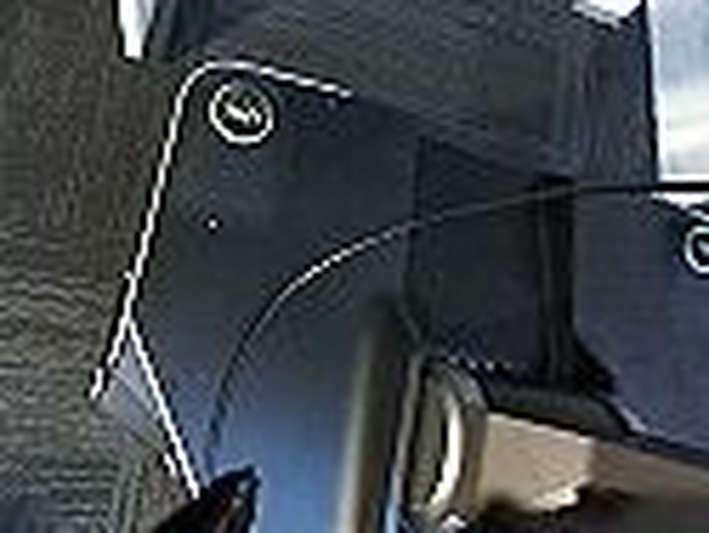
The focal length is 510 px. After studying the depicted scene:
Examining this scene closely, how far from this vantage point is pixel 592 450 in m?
0.289

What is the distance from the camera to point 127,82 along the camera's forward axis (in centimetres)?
67.9

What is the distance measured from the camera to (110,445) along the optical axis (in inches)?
25.90

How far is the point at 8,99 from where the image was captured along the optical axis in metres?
0.630

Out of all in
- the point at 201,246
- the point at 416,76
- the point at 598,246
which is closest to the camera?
the point at 201,246

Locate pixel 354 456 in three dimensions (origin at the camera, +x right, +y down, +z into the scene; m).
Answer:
(0.000, 0.158, 0.417)

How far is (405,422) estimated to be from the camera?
405mm

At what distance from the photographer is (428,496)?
1.213 feet

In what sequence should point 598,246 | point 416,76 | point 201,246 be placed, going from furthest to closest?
point 416,76 > point 598,246 > point 201,246

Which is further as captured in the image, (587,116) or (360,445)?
(587,116)

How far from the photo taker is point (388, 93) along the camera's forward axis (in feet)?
2.665

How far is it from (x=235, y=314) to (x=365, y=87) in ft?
1.691

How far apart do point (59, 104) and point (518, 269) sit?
61.2 cm

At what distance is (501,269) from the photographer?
55.9cm

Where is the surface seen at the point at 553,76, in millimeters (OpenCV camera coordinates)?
(347, -333, 923)

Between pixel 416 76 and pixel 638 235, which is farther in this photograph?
pixel 416 76

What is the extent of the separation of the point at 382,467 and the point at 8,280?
53.1 cm

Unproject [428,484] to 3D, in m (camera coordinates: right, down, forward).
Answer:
(0.054, 0.160, 0.372)

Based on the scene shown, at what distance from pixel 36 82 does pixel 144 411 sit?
0.500 metres

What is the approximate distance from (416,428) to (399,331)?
0.290 feet

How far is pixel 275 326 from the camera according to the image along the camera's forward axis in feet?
1.373

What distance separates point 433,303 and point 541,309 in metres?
0.135

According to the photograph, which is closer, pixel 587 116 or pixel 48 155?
pixel 48 155
